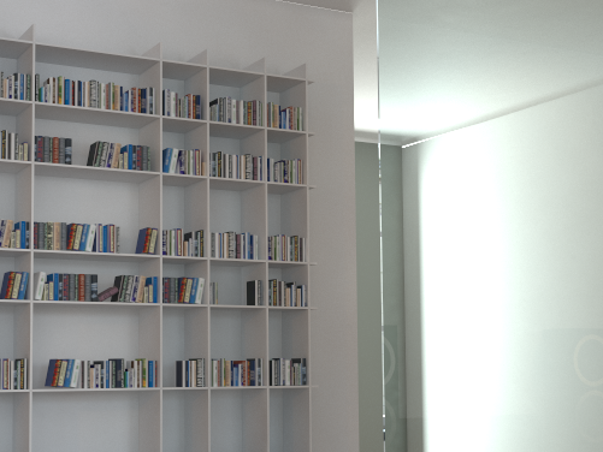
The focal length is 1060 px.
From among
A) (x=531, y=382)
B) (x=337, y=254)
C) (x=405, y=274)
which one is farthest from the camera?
(x=337, y=254)

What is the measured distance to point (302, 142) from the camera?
15.0 ft

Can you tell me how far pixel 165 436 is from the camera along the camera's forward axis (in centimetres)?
428

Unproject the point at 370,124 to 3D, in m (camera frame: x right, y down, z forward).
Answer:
(0.46, -0.68, 7.27)

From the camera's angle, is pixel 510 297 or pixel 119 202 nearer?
pixel 510 297

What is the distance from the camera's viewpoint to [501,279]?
190cm

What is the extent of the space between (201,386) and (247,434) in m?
0.39

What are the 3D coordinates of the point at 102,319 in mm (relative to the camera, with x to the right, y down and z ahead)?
(-795, 373, 4210)

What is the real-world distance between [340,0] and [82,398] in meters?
2.10

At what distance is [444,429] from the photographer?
79.2 inches

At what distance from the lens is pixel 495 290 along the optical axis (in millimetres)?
1916

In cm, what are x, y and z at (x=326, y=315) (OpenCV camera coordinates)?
(11, 40, 475)

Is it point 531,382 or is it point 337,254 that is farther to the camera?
point 337,254

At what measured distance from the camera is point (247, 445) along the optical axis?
4.42 m

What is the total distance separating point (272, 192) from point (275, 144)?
22 cm

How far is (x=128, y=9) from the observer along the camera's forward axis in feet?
14.6

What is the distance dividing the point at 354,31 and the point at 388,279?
3.26 m

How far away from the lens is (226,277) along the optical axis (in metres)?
4.52

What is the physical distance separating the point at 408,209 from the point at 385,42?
37 centimetres

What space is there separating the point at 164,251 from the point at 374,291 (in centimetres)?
362

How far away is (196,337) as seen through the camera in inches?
168

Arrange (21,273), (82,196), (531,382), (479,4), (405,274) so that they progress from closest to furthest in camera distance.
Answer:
1. (531,382)
2. (479,4)
3. (405,274)
4. (21,273)
5. (82,196)

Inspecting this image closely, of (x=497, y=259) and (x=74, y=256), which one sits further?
(x=74, y=256)
